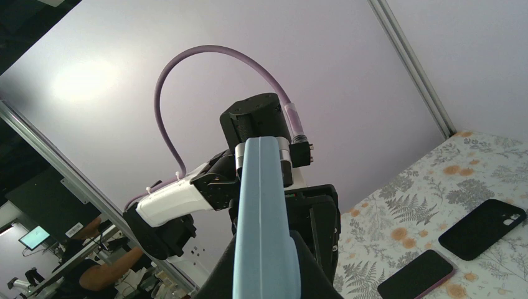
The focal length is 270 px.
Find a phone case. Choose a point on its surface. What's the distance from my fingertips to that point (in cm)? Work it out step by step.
Where the fingertips would meet: pixel (270, 247), depth: about 9.5 cm
Phone case: pixel (479, 230), depth: about 53.6 cm
Forward = object depth - fingertip depth = 53.6 - 9.5 = 44.1 cm
Right of the fingertips: about 43.2 cm
Down from the fingertips: about 12.5 cm
Total distance = sqrt(forward^2 + right^2 + down^2) = sqrt(44.1^2 + 43.2^2 + 12.5^2) = 63.0 cm
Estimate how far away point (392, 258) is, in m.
0.616
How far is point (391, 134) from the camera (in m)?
0.870
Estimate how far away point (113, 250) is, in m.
0.999
